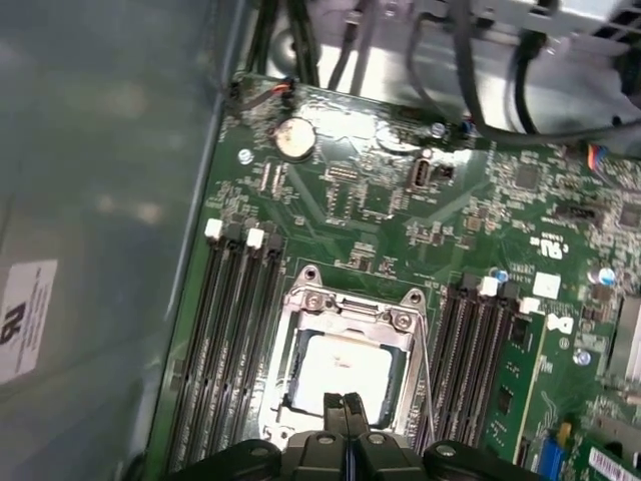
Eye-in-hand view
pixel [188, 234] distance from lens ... 20.0 cm
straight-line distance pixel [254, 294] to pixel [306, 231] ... 4.2 cm
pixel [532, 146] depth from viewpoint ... 20.7 cm
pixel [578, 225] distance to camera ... 20.7 cm
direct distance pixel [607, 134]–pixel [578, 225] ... 4.7 cm
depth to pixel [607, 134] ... 19.5 cm
